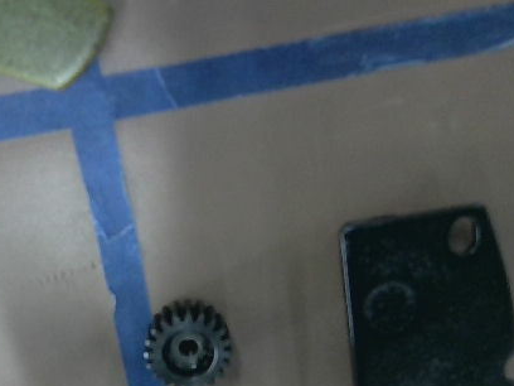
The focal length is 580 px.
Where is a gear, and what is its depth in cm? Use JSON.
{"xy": [188, 345], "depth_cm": 14.8}
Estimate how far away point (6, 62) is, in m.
0.117
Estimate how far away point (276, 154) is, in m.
0.141
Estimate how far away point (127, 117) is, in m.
0.138
